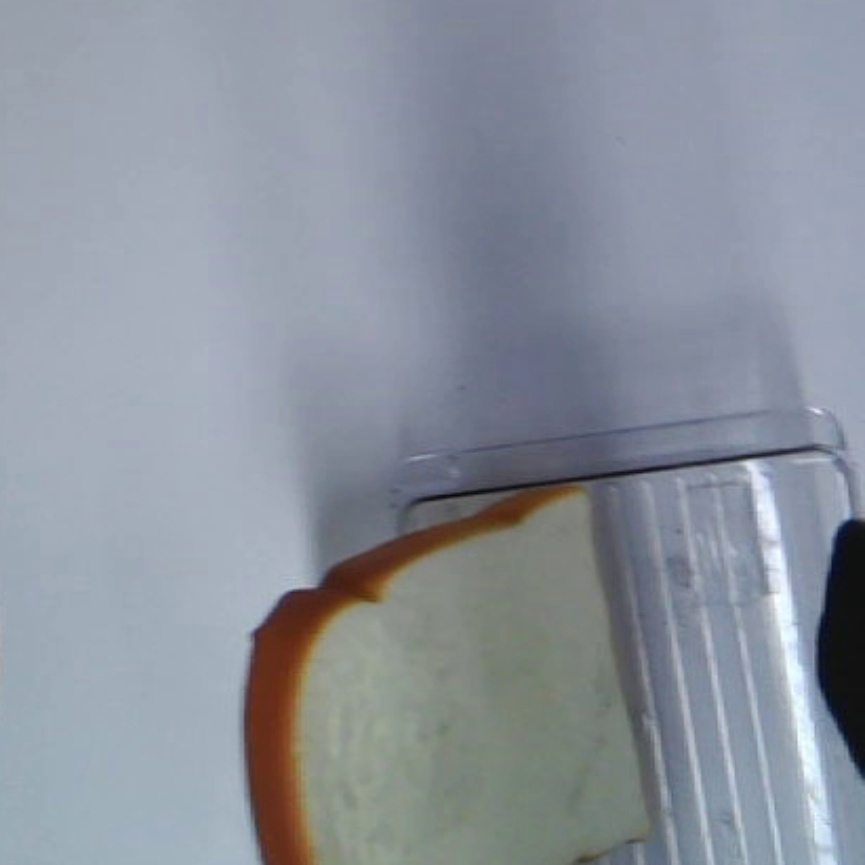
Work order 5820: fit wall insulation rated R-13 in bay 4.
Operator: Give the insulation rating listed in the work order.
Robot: R-13
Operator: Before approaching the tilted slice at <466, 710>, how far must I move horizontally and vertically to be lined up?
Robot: Right by 0.018 meters / down by 0.120 meters
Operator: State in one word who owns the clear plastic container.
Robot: Unknown
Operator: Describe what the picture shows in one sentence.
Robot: A slice of bread, possibly a toy, sits over part of a clear ridged plastic container on a pale surface, with a dark shape at the right edge.
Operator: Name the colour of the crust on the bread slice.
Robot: Orange-brown
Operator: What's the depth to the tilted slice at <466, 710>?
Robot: 0.276 meters
